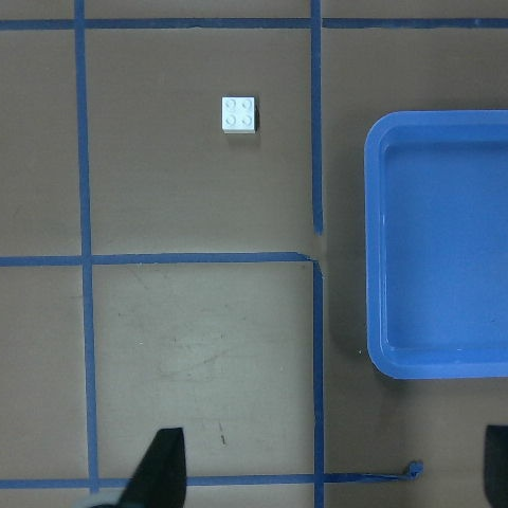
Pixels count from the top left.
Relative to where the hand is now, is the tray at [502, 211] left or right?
Right, judging by the image.
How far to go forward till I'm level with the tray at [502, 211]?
Roughly 14.4 inches ahead of the tips.
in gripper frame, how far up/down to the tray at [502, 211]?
You'd move 2.6 inches up.
